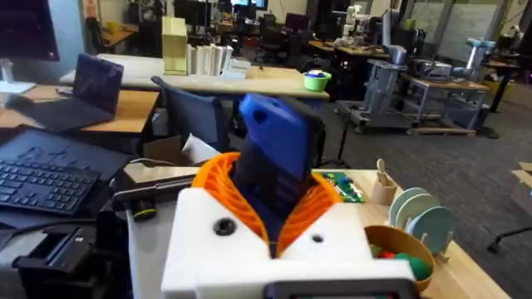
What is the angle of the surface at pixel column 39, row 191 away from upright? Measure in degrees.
75
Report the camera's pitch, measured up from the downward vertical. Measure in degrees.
65
